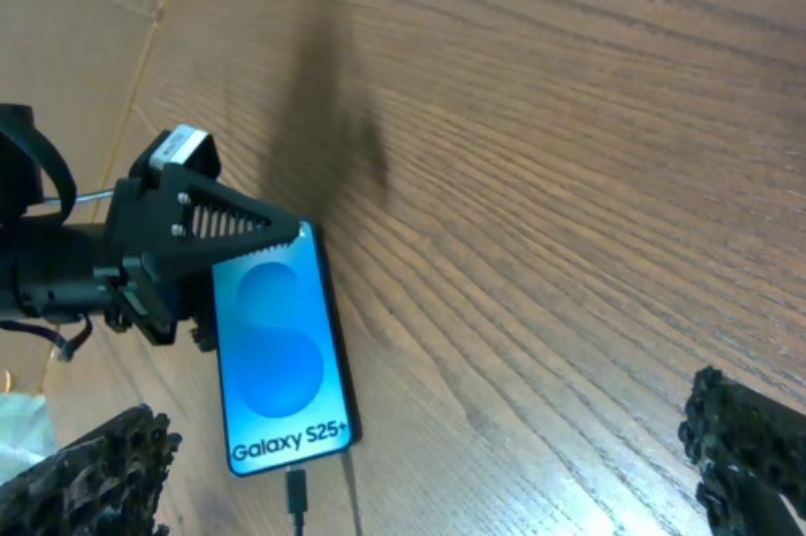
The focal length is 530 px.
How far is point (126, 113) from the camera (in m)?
0.72
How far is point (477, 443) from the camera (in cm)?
25.5
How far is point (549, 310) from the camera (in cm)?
24.0
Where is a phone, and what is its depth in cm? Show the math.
Location: (286, 385)
Endpoints: (219, 358), (340, 336)
Size in pixels = sqrt((340 - 219)**2 + (358 - 336)**2) = 123 px
Real size ~ 7.6 cm
Distance from the camera = focal length * real size / size in pixels = 530 * 7.6 / 123 = 32.7 cm
